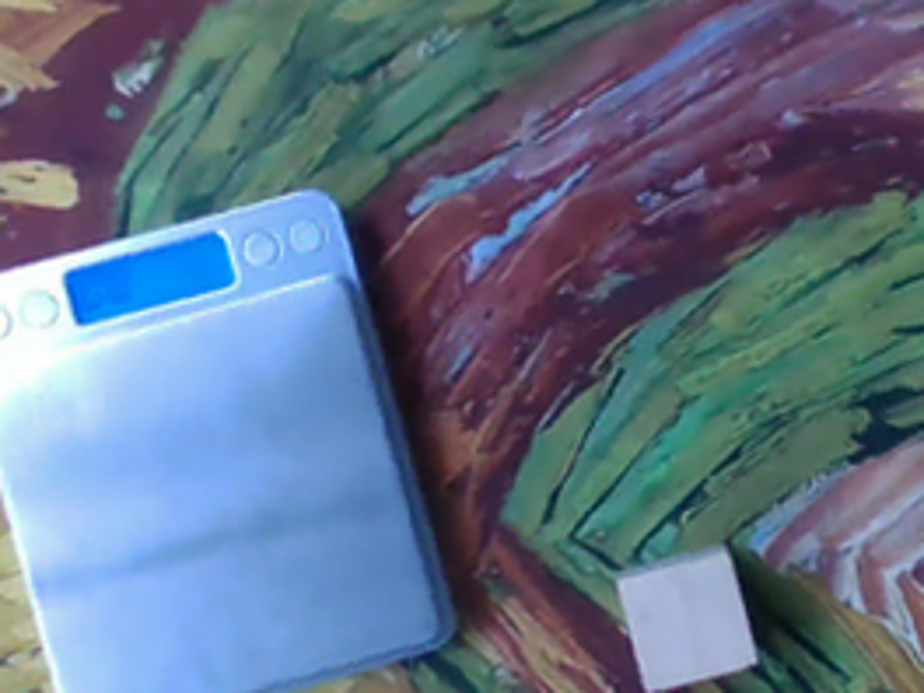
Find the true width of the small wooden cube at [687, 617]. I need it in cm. approx. 2.9 cm
